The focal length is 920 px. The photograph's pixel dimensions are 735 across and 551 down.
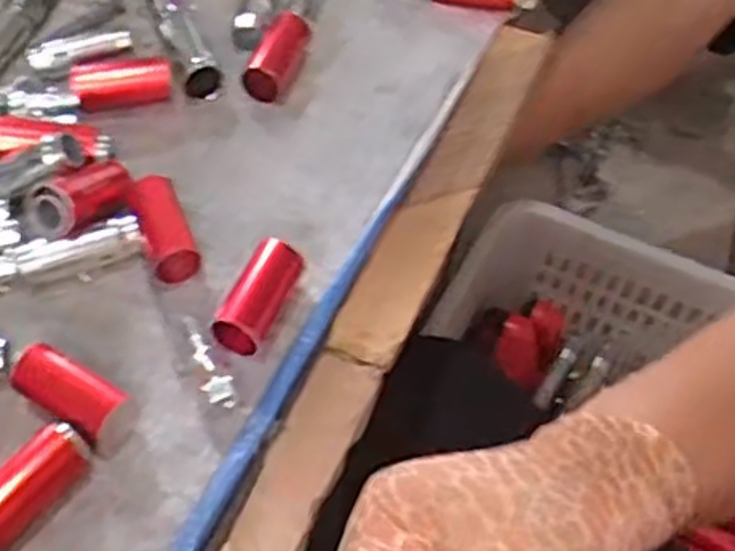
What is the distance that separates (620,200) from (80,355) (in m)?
1.02

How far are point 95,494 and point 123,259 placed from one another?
0.14 m

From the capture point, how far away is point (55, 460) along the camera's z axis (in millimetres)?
424

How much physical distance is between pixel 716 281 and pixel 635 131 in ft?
1.81

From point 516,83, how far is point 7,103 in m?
0.34

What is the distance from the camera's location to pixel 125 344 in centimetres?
48.6

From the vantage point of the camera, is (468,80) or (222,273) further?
(468,80)

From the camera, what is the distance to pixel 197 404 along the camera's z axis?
466mm

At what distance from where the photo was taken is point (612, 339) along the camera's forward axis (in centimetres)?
102.3

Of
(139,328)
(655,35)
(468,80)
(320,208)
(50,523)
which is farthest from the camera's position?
(655,35)

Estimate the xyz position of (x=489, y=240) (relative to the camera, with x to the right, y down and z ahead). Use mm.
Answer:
(126, -36, 980)

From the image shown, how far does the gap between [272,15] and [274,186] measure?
0.14 metres

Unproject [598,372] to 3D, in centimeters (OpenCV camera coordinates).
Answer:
(24.2, 10.4, 100.4)

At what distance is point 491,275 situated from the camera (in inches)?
40.41

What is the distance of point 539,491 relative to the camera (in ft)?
1.02

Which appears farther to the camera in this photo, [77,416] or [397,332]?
[397,332]

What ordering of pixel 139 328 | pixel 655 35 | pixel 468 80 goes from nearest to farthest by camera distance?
1. pixel 139 328
2. pixel 468 80
3. pixel 655 35

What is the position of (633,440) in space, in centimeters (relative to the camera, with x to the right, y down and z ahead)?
(9.2, 5.8, 33.3)

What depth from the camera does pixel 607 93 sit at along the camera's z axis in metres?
0.95

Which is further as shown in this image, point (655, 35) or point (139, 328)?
point (655, 35)

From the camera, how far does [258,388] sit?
0.48 metres

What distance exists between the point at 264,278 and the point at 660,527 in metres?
0.23

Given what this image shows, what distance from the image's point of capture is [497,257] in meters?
1.00
